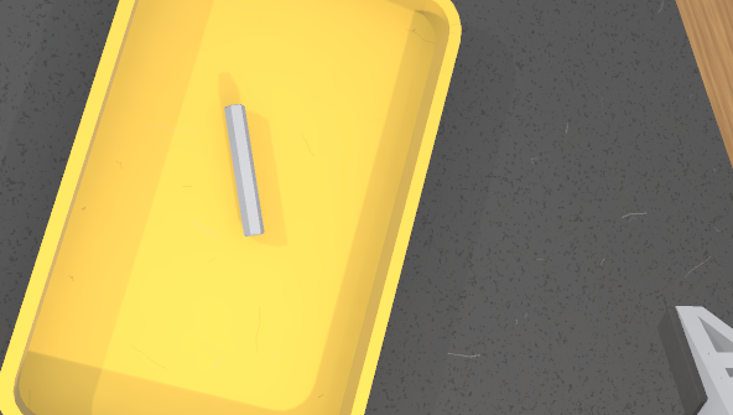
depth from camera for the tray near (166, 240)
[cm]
21.8

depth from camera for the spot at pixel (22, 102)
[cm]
21.4

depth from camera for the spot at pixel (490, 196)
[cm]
25.3

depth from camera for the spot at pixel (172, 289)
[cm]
21.8

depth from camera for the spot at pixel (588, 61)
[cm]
26.8

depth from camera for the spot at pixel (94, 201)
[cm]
21.4

